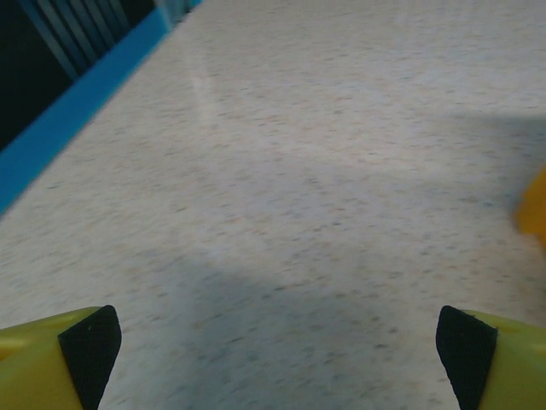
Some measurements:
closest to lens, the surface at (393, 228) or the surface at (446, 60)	The surface at (393, 228).
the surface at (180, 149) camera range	26.8 cm.
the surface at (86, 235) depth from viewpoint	22.5 cm.
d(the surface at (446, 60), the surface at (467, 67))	2.0 cm.
